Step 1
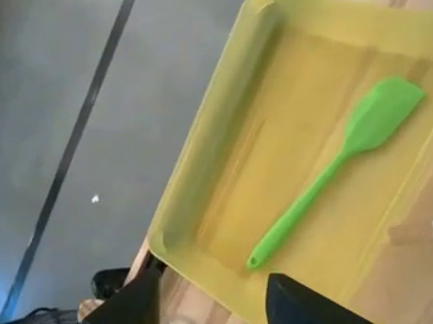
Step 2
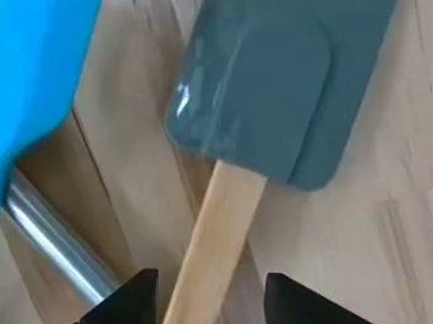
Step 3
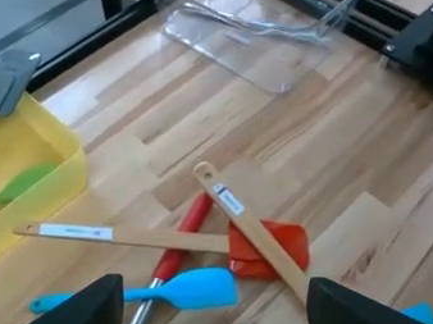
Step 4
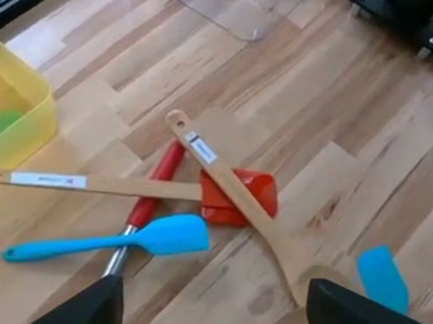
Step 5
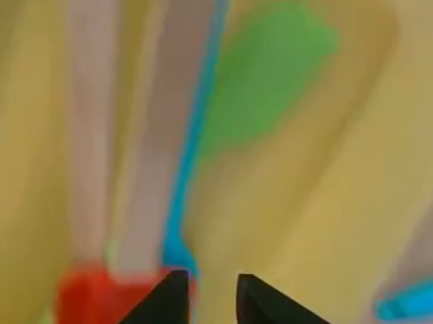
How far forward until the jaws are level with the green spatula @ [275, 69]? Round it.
10 centimetres

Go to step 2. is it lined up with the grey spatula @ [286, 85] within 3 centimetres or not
no

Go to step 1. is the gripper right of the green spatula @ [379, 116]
no

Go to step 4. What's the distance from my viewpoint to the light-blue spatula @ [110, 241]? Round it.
41 centimetres

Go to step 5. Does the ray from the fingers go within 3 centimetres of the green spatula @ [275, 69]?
no

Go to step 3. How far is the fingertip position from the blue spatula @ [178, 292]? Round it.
28 centimetres

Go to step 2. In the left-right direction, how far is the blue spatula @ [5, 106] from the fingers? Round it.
6 centimetres left

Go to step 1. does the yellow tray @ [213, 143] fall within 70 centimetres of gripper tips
yes

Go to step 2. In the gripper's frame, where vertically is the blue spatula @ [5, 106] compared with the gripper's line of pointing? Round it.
5 centimetres up

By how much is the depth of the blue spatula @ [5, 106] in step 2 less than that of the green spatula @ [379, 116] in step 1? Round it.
22 centimetres

